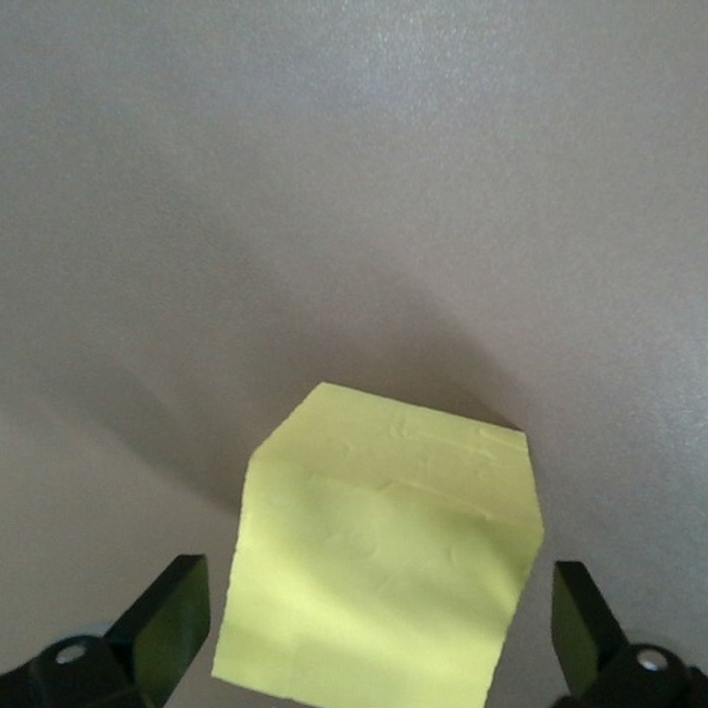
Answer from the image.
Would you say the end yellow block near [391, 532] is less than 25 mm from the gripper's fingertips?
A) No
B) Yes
A
